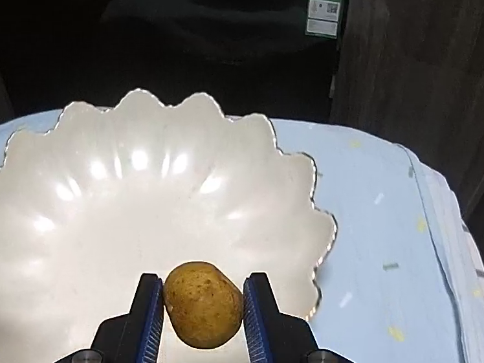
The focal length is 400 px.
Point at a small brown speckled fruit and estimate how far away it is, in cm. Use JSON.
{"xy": [202, 299], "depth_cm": 11.1}
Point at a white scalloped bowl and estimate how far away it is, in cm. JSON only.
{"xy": [140, 185], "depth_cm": 36.6}
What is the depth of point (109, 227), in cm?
33.7
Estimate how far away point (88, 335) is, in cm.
26.3
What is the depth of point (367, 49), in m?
0.501
